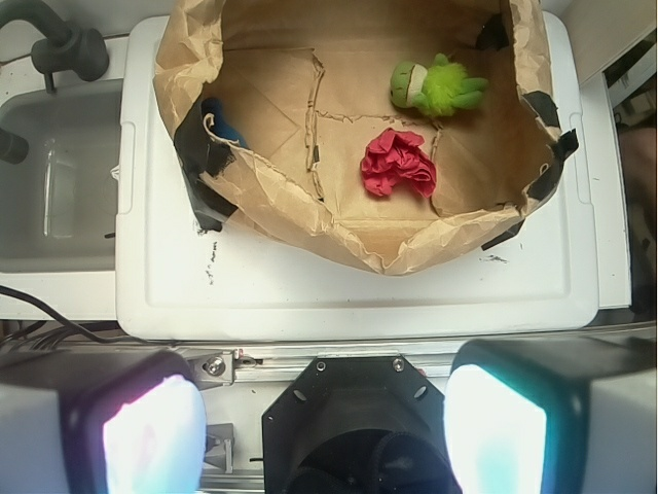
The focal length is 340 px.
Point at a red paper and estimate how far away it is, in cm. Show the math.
Location: (394, 160)
Endpoints: (361, 162), (433, 163)
Span in the image = √((433 - 361)² + (163 - 162)²) = 72 px
Real span ≈ 5.6 cm
Depth = focal length · real span / span in the image = 340 · 5.6 / 72 = 26.4 cm
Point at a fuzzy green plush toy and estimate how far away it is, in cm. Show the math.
Location: (439, 90)
Endpoints: (394, 72), (481, 99)
Span in the image = √((481 - 394)² + (99 - 72)²) = 91 px
Real span ≈ 7.1 cm
Depth = focal length · real span / span in the image = 340 · 7.1 / 91 = 26.5 cm
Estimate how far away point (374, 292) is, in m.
0.279
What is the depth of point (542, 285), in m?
0.277
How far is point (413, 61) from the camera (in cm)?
29.0
